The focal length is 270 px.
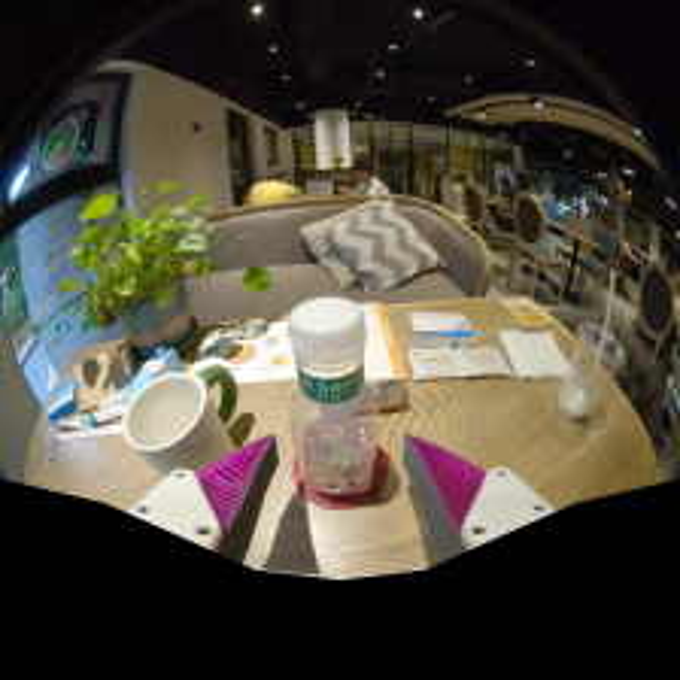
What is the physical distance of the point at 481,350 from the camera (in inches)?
13.90

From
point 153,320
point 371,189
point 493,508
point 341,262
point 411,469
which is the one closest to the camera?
point 493,508

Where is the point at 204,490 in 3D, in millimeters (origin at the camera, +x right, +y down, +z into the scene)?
(-57, 64, 87)

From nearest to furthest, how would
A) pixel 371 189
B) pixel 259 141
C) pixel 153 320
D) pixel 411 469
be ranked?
1. pixel 411 469
2. pixel 153 320
3. pixel 371 189
4. pixel 259 141

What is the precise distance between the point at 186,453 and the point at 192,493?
9.3cm

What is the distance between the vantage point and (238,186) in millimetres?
3258

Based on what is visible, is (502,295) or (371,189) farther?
(371,189)

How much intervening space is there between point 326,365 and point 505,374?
29.3 cm

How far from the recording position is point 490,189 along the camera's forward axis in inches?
195.74

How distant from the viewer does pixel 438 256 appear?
3.630 feet

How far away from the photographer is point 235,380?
25.5 centimetres

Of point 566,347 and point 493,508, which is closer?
point 493,508

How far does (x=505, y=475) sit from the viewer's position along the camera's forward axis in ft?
0.292

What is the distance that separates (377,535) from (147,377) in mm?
324

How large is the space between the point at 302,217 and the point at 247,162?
3.528 m

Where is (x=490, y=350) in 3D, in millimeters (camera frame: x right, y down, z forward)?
(223, 17, 352)

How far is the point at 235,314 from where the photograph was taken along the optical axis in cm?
91.5

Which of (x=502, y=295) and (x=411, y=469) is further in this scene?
(x=502, y=295)

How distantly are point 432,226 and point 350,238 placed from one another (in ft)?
1.358

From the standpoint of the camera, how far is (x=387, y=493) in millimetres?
204

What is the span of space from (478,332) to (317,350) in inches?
14.14

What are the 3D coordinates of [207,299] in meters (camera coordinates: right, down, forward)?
(-0.564, -0.171, 1.024)

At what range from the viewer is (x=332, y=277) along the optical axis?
1.138 metres
